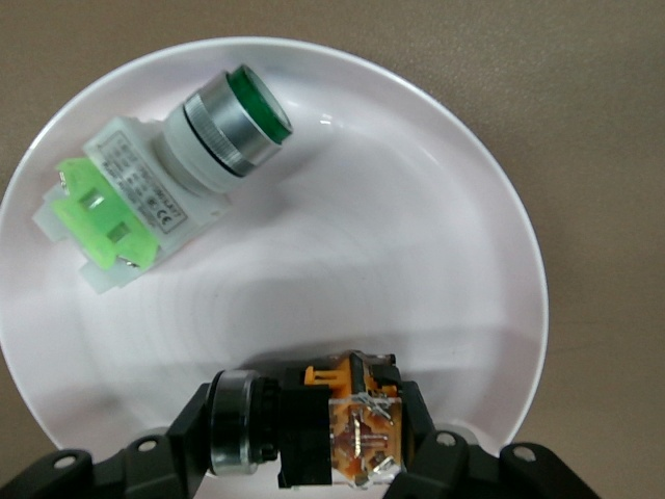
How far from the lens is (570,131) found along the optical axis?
0.422 feet

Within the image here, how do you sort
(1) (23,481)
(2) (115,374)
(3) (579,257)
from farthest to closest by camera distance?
(2) (115,374) → (3) (579,257) → (1) (23,481)

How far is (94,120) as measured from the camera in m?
0.121

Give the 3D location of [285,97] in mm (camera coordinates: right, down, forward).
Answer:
(-15, -48, 124)

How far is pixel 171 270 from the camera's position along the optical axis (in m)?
0.149

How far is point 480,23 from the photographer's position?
0.122m

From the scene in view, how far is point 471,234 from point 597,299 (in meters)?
0.055

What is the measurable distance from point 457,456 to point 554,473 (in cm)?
2.2

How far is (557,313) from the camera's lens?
0.146 m

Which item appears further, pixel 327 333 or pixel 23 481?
pixel 327 333

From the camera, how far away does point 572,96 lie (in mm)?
126

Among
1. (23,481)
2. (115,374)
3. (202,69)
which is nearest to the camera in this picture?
(23,481)

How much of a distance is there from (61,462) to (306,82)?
122mm

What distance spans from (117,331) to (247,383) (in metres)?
0.059

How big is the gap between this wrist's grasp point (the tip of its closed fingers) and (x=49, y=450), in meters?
0.120

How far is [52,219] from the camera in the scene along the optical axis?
0.406 ft

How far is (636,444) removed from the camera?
0.158 m

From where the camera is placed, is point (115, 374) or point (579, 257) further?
point (115, 374)

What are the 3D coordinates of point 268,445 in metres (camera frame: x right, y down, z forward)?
(-0.022, 0.063, 0.130)

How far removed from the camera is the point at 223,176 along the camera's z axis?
11.5cm

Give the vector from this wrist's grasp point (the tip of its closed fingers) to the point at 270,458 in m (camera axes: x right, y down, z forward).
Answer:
(-0.011, 0.010, -0.030)

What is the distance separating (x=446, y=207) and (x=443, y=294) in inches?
1.24

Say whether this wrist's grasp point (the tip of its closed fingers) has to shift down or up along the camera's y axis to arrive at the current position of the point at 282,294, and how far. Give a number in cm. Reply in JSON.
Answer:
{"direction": "up", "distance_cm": 4.4}

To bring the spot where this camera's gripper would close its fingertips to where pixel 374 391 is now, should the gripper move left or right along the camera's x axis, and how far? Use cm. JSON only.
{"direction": "right", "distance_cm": 2.4}

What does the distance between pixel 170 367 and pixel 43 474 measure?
63mm

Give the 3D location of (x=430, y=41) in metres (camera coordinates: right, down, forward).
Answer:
(0.030, -0.065, 0.124)
